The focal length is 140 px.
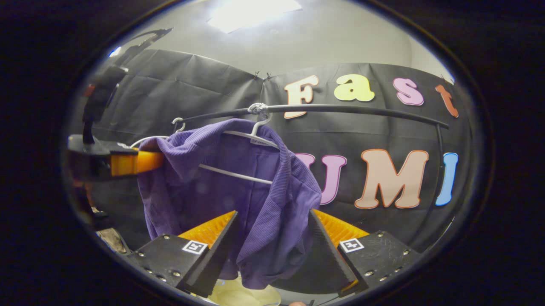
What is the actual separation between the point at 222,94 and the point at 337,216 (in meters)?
1.124

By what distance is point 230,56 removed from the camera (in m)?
1.016

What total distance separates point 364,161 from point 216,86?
1.092 m

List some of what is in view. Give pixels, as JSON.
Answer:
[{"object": "jacket", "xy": [238, 178]}]

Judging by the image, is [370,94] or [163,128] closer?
[370,94]

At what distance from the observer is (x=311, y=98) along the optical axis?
0.765 metres

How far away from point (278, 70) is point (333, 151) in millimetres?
1139

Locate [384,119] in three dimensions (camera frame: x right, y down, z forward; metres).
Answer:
(0.523, -0.197, 0.458)

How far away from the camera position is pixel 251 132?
11.03 inches

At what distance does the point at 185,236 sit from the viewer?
0.229 ft

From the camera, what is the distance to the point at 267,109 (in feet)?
0.966

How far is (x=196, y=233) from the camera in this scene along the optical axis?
7.9 centimetres

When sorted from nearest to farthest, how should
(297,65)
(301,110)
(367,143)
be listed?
1. (301,110)
2. (367,143)
3. (297,65)

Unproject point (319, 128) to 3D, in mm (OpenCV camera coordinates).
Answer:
(241, -168, 677)

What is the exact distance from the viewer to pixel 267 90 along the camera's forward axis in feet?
3.625

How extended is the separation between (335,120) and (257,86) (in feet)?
2.818

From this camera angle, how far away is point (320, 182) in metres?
0.618

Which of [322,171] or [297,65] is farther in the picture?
[297,65]
